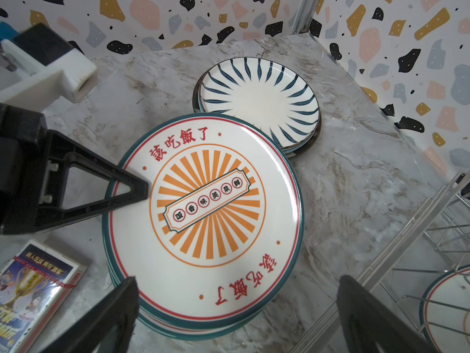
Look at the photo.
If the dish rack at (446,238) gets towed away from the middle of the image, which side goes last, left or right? left
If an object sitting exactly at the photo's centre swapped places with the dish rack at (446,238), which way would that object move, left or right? right
